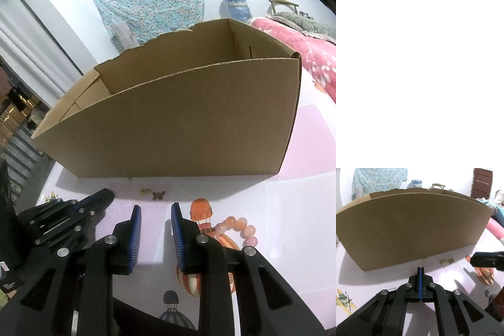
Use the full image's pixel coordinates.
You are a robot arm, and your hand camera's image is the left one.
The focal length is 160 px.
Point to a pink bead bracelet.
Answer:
(239, 227)

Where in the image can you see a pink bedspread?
[324,69]

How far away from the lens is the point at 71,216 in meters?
0.14

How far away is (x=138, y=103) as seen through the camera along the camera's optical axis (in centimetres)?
9.2

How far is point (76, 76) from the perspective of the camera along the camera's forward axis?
1331 millimetres

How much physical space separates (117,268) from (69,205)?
0.14 meters

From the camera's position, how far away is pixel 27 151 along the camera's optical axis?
167.4 centimetres

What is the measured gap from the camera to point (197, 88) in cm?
7.7

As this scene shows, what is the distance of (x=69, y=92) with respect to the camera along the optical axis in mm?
227

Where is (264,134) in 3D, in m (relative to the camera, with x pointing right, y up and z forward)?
(0.067, 0.023, 0.094)

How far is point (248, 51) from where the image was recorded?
128 millimetres

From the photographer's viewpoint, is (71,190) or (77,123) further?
(71,190)

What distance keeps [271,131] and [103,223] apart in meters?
0.20

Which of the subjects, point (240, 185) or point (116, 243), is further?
point (240, 185)

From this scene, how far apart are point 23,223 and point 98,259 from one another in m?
0.14

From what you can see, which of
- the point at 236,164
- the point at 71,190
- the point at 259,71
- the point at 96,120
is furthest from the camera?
the point at 71,190

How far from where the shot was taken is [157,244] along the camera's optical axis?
5.46 inches

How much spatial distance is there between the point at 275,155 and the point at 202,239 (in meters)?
0.09

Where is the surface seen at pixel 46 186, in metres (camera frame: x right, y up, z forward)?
(-0.279, -0.042, 0.288)
